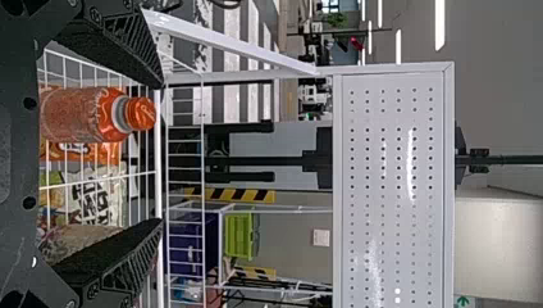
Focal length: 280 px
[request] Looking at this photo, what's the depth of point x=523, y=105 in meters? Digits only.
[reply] 2.20
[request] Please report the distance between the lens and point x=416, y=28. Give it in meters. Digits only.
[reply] 4.81
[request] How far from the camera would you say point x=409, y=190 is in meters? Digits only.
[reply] 0.46
